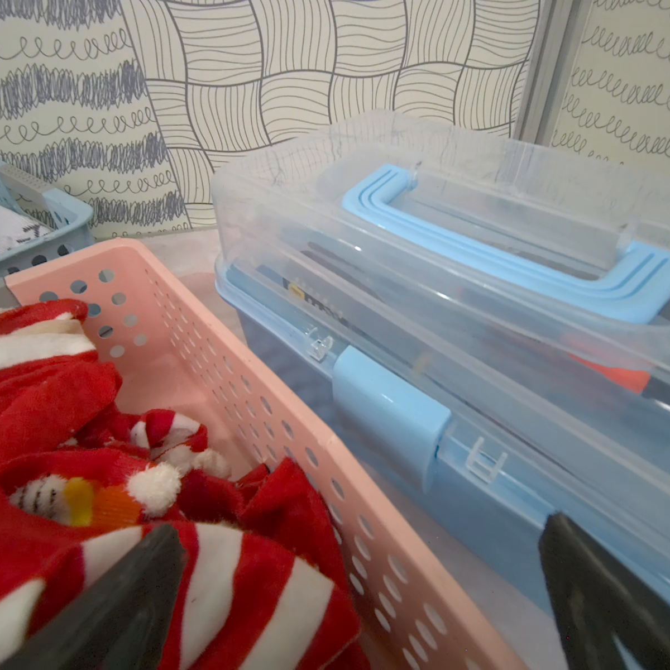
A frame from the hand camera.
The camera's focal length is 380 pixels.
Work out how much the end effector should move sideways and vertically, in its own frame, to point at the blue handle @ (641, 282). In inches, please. The in-plane displacement from the gripper axis to the blue handle @ (641, 282) amounts to 3 inches right and 2 inches up.
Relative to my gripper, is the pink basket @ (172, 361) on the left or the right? To bring the tool in line with the pink basket @ (172, 361), nudge it left.
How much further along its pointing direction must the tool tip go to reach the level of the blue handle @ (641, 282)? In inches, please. Along the gripper's pointing direction, the blue handle @ (641, 282) lies ahead of the fingertips by 2 inches.
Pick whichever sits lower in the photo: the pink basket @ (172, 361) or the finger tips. In the photo, the finger tips appear lower than the pink basket @ (172, 361).
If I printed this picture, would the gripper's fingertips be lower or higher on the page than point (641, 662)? In the picture, the gripper's fingertips appear higher than point (641, 662).
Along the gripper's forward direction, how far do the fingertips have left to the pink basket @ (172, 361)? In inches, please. Along the gripper's pointing direction, the pink basket @ (172, 361) lies ahead of the fingertips by 6 inches.
